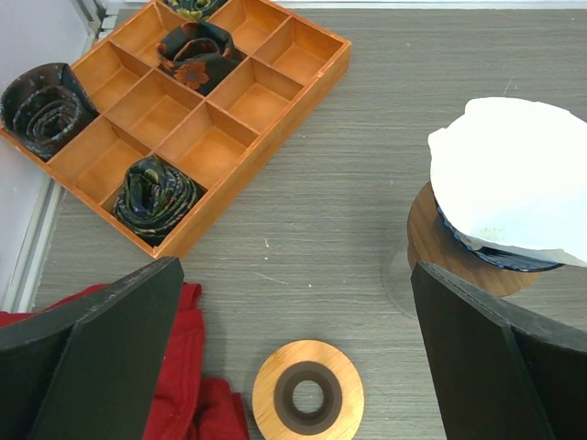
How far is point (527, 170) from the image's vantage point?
214 mm

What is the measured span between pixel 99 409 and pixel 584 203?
23.4 cm

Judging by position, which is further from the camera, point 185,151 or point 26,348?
point 185,151

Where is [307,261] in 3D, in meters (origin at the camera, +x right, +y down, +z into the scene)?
(0.015, 0.045, 0.427)

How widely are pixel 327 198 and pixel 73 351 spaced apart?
388 millimetres

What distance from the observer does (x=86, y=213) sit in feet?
1.508

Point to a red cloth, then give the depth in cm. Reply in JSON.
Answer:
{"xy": [187, 385], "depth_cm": 34.1}

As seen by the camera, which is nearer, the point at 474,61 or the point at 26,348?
the point at 26,348

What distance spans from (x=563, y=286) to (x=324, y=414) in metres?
0.281

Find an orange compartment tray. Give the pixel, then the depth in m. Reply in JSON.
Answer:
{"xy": [205, 137], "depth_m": 0.490}

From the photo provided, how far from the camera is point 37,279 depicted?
43.1 centimetres

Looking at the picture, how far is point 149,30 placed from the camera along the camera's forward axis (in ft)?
1.757

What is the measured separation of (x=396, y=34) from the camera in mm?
554

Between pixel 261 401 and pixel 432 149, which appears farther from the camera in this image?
pixel 261 401

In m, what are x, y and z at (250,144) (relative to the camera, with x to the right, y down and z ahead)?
(-0.050, -0.089, 0.470)

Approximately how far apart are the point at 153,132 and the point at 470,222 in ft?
1.347

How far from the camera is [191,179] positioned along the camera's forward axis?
16.43 inches

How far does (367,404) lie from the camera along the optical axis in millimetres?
368

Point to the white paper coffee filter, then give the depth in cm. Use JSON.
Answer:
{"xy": [531, 179], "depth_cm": 21.2}

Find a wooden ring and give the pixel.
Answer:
(308,392)

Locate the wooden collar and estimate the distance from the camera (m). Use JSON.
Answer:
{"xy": [448, 252], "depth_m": 0.273}

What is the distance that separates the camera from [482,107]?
0.756 feet
